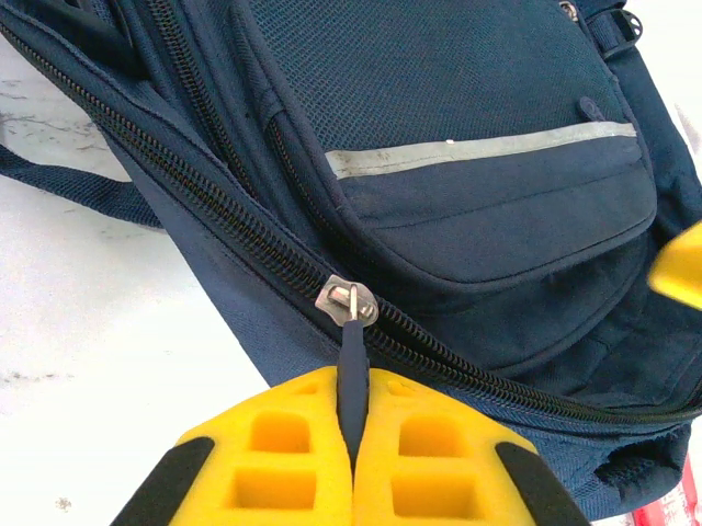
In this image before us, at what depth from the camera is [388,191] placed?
0.443 ft

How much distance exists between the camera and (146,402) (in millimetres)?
155

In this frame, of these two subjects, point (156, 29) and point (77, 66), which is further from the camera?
point (156, 29)

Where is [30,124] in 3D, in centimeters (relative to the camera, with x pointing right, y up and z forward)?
(-12.1, 5.2, 16.1)

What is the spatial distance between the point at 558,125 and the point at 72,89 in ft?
0.64

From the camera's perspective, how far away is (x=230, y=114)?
12.5cm

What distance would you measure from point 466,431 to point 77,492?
139 mm

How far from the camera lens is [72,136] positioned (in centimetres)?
16.7

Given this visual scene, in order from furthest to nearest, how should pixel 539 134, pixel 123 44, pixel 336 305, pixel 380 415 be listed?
pixel 539 134 > pixel 123 44 > pixel 336 305 > pixel 380 415

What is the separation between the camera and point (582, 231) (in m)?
0.18

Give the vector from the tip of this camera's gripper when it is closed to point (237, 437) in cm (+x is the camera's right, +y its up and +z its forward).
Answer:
(-1.8, 0.3, -3.1)

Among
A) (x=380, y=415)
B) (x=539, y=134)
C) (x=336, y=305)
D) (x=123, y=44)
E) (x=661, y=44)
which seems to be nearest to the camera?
(x=380, y=415)

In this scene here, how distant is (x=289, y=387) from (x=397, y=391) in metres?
0.02

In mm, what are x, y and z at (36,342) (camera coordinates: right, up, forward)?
(-106, -28, 144)

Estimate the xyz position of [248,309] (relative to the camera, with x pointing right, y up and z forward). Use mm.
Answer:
(-31, -15, 130)

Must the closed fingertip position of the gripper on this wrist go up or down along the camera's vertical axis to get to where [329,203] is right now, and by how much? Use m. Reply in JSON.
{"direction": "up", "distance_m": 0.046}

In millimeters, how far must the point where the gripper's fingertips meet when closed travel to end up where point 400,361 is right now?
13

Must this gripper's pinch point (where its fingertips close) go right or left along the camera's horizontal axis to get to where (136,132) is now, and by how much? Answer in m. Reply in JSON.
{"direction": "left", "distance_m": 0.050}

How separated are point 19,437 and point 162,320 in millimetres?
56

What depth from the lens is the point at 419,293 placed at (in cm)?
13.7

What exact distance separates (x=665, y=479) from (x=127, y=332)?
0.783ft

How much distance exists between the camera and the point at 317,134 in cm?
13.0

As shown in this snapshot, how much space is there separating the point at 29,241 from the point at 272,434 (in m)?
0.13

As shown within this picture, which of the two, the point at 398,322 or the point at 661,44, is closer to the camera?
the point at 398,322

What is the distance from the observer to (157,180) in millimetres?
101

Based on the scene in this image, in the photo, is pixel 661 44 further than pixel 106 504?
Yes

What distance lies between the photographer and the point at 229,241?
9.8 centimetres
